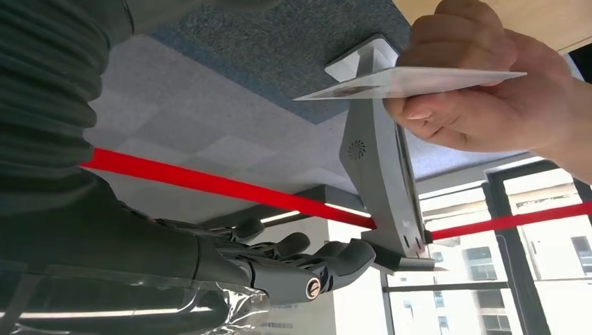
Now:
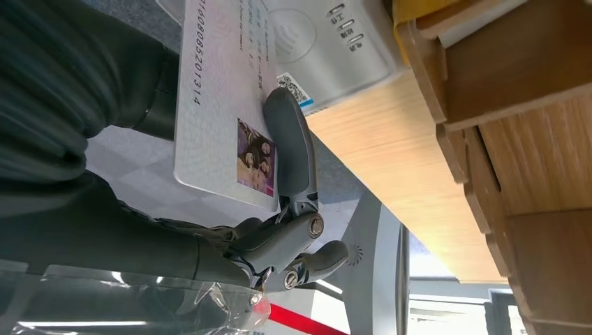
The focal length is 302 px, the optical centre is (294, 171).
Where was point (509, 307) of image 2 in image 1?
[504, 182]
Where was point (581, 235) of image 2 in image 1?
out of view
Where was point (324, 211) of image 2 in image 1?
[319, 132]
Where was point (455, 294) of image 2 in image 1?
[454, 184]
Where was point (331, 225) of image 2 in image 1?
[327, 148]
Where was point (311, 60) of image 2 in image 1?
out of view
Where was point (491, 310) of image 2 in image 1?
[489, 190]
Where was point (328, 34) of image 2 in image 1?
out of view
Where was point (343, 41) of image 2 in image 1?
out of view
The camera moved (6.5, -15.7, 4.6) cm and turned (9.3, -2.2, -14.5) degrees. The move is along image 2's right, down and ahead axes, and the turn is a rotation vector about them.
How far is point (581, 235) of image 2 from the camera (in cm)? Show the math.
Same point in image 1: out of view, so can't triangulate
Depth ≈ 13.7 cm
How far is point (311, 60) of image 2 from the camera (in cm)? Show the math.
Same point in image 1: out of view, so can't triangulate
Depth ≈ 14.5 cm
